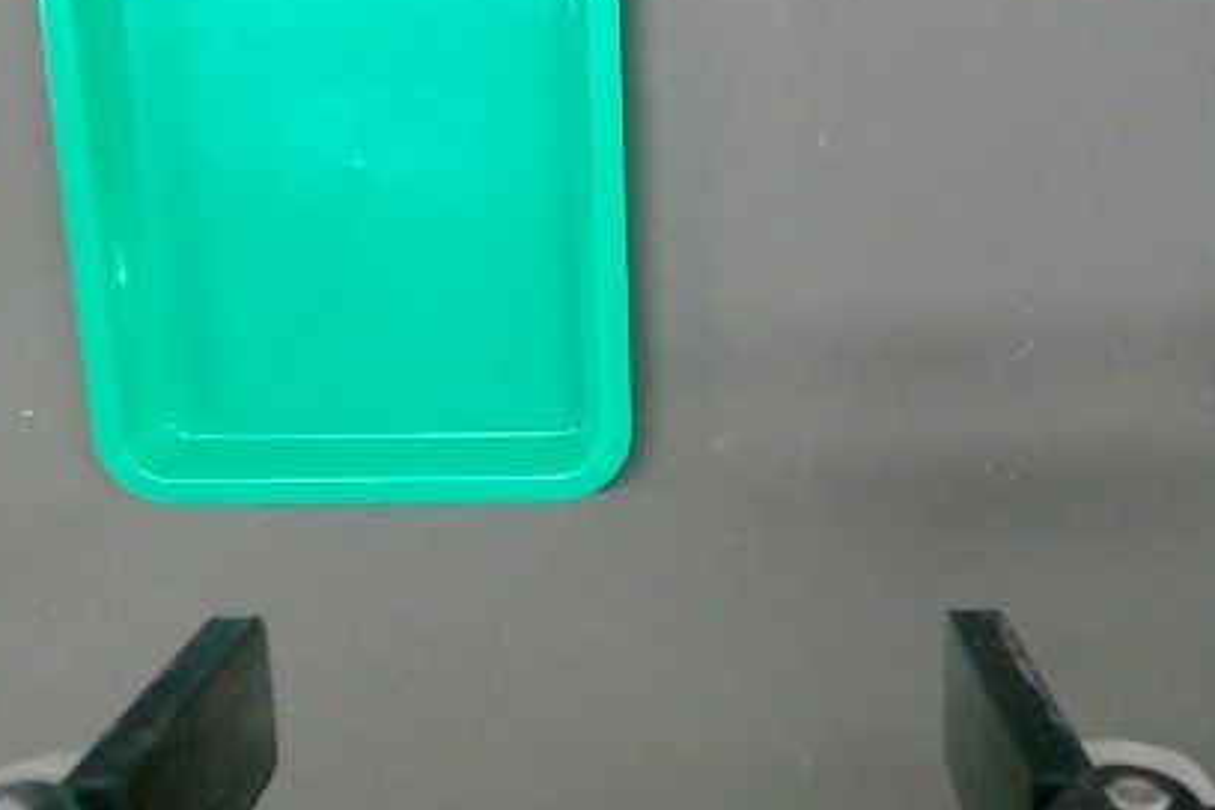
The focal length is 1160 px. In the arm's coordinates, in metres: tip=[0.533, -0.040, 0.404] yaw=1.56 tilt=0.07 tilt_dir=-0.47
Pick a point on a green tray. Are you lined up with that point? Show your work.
Green tray: at (335, 138)
Spot straight below the gripper: (690, 256)
Offset right in the image ≈ -0.171 m
Offset up in the image ≈ 0.061 m
Image right, in the arm's axes = (cos(yaw), sin(yaw)) = (cos(1.56), sin(1.56)) = (0.011, 1.000)
Image up, in the arm's axes = (-sin(yaw), cos(yaw)) = (-1.000, 0.011)
Move = offset right × image right + offset up × image up = -0.171 × (0.011, 1.000) + 0.061 × (-1.000, 0.011) = (-0.063, -0.170) m
Goal = tip + move = (0.533, -0.040) + (-0.063, -0.170) = (0.470, -0.210) m
Distance to move = √((-0.063)² + (-0.170)²) = 0.181 m
Lined up (within 0.02 m)? 0.181 ≥ 0.02, so no
